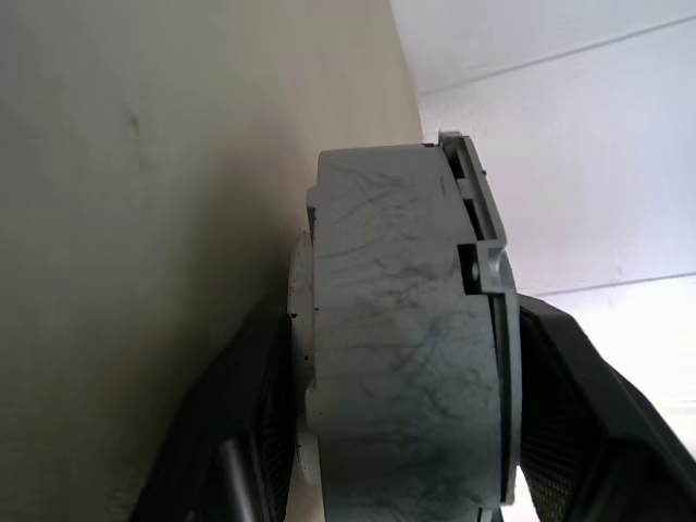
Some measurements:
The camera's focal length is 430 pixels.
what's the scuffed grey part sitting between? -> two black gripper fingers
How far back from the lens is the pale grey round assembly at pixel column 398, row 336, in cm? Spell it out. -> Seven centimetres
Is the surface at column 422, row 483 more than 5.1 centimetres from where the picture was taken? -> Yes
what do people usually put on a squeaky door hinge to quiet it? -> a bit of oil
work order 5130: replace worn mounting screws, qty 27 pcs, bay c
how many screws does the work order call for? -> 27 pcs
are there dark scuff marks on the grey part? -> yes, lots of them
Find the depth of the surface at column 256, row 315. In cm, please. Spell it out. -> Eight centimetres
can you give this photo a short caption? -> worn grey part in a gripper
